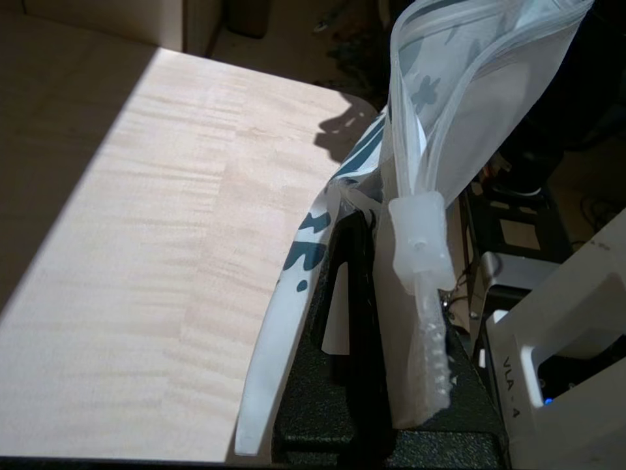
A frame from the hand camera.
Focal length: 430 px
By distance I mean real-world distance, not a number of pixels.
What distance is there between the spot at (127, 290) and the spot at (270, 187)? My estimate is 0.120 meters.
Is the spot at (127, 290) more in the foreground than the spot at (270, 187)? Yes
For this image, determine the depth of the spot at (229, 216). It's roughly 0.279 meters from the lens.
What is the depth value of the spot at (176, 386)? I'd estimate 0.203 meters.
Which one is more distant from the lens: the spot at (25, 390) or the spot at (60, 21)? My answer is the spot at (60, 21).
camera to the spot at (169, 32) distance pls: It's roughly 0.370 meters from the lens.
